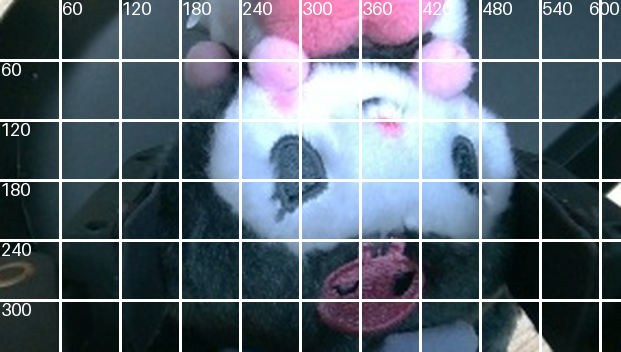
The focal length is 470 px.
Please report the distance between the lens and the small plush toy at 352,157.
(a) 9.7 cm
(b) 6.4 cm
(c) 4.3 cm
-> b
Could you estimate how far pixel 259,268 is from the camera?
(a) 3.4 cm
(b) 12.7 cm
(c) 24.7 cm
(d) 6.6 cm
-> d
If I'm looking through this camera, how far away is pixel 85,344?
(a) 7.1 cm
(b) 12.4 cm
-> a
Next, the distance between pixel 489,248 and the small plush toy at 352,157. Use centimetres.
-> 2.7 cm.
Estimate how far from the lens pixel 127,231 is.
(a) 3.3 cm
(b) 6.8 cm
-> b
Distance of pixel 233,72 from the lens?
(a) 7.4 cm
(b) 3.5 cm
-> a
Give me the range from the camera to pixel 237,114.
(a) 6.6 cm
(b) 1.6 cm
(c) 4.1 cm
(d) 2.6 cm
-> a
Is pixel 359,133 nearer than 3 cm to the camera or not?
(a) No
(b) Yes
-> a
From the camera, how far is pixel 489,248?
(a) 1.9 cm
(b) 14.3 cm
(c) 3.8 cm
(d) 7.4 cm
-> d
